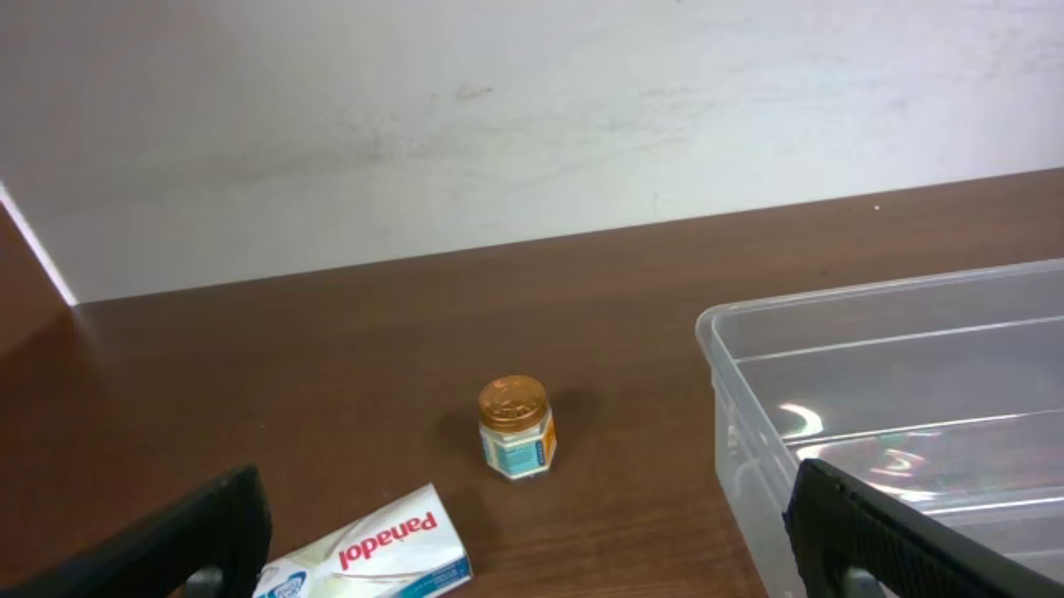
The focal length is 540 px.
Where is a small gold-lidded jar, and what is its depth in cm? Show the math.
Location: (517, 427)
Endpoints: (517, 376), (517, 479)
Apparent span = 479 − 376 = 103 px
True span ≈ 6.0 cm
Distance from the camera = focal length × true span / apparent span = 540 × 6.0 / 103 = 31.5 cm
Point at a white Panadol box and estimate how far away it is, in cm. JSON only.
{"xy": [369, 550], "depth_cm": 26.0}
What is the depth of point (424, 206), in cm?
62.2
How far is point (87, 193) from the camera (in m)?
0.601
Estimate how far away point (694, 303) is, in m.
0.473
